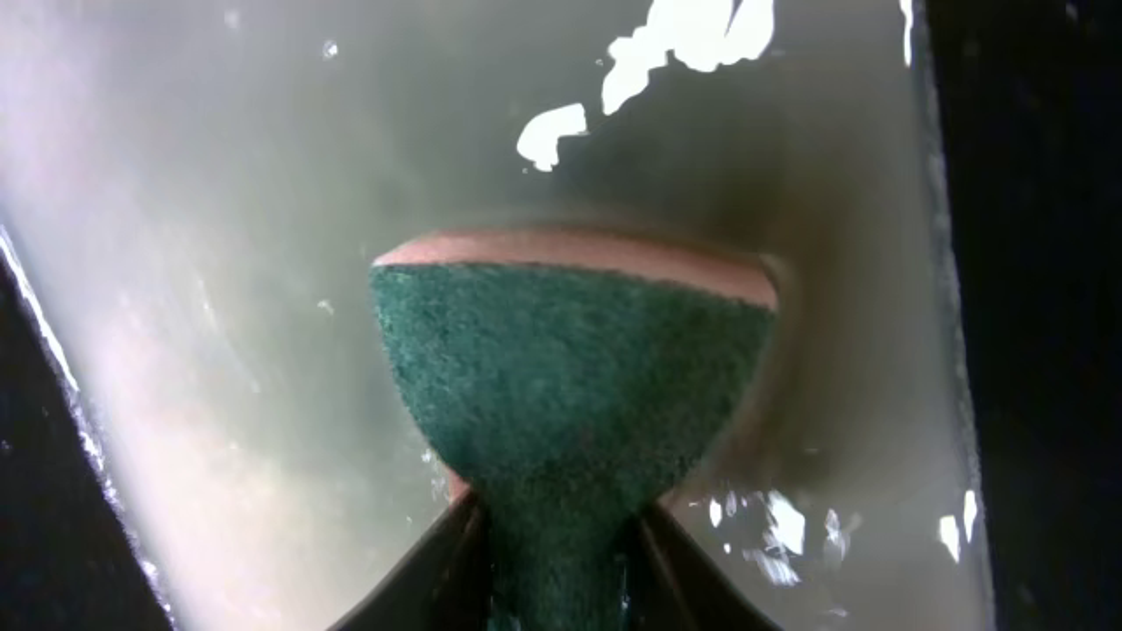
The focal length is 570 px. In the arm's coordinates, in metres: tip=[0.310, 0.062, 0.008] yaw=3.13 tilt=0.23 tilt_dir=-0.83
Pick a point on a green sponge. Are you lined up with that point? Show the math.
Green sponge: at (574, 368)
Where the gripper would land: (554, 522)
Offset right in the picture ~ 0.005 m
Offset up in the picture ~ 0.033 m
Picture right, in the arm's axes = (cos(yaw), sin(yaw)) = (cos(3.13), sin(3.13)) = (-1.000, 0.012)
Picture up, in the arm's axes = (-sin(yaw), cos(yaw)) = (-0.012, -1.000)
Move = offset right * picture right + offset up * picture up = 0.005 * (-1.000, 0.012) + 0.033 * (-0.012, -1.000) = (-0.005, -0.033) m
New position = tip + move = (0.310, 0.062) + (-0.005, -0.033) = (0.305, 0.029) m
Length of the move = sqrt((-0.005)**2 + (-0.033)**2) = 0.033 m
Lined up (within 0.02 m)? 0.033 >= 0.02, so no
